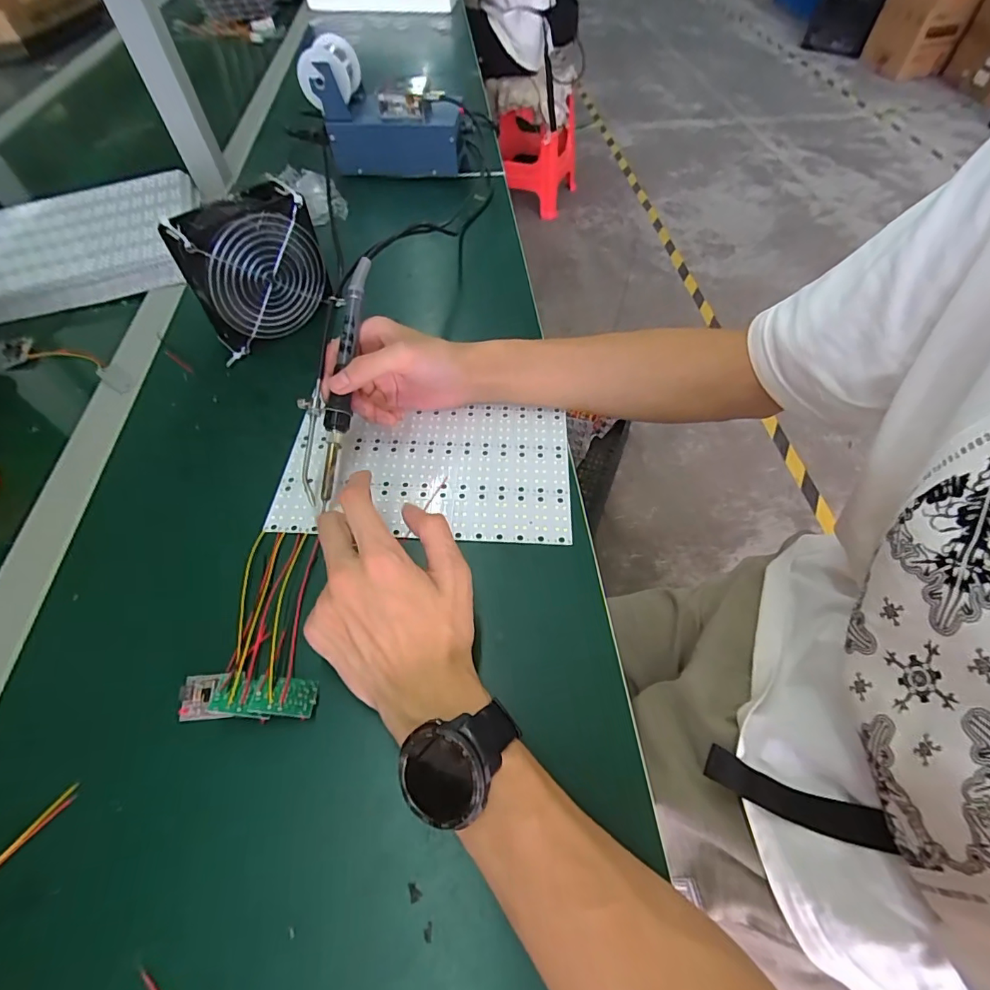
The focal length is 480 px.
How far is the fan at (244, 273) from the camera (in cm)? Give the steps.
Edge pixels: (217, 200), (287, 336)
Actual span ≈ 14.8 cm
Span in pixels = √((287 - 217)² + (336 - 200)²) = 153 px
Depth = focal length × actual span / span in pixels = 480 × 14.8 / 153 = 46.4 cm
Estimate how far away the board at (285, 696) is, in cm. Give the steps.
Edge pixels: (243, 693), (317, 701)
Actual span ≈ 4.6 cm
Span in pixels = √((317 - 243)² + (701 - 693)²) = 74 px
Depth = focal length × actual span / span in pixels = 480 × 4.6 / 74 = 29.8 cm
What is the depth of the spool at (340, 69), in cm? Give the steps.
Edge pixels: (323, 33), (323, 114)
Actual span ≈ 10.6 cm
Span in pixels = 114 - 33 = 81 px
Depth = focal length × actual span / span in pixels = 480 × 10.6 / 81 = 62.8 cm
